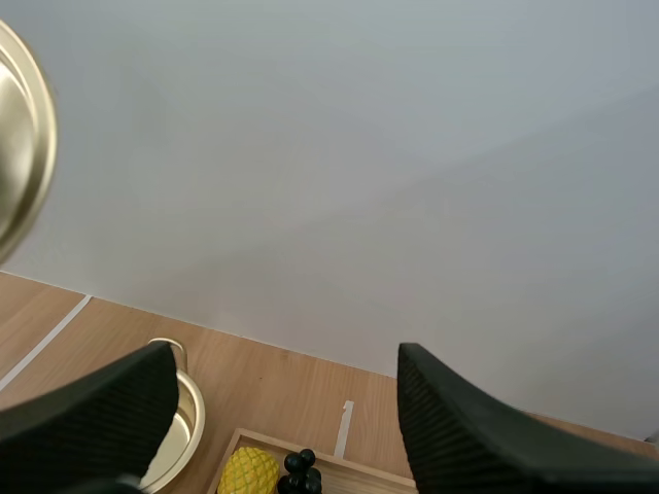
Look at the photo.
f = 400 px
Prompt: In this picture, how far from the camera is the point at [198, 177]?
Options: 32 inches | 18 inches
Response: 18 inches

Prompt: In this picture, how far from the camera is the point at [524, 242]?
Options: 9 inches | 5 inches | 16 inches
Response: 16 inches

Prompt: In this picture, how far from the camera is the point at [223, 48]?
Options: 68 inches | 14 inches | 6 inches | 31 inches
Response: 14 inches

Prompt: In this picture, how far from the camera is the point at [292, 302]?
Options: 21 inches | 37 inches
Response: 21 inches

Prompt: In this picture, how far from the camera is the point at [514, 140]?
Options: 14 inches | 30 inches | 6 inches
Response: 14 inches

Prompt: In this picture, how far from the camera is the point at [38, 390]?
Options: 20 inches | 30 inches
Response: 20 inches

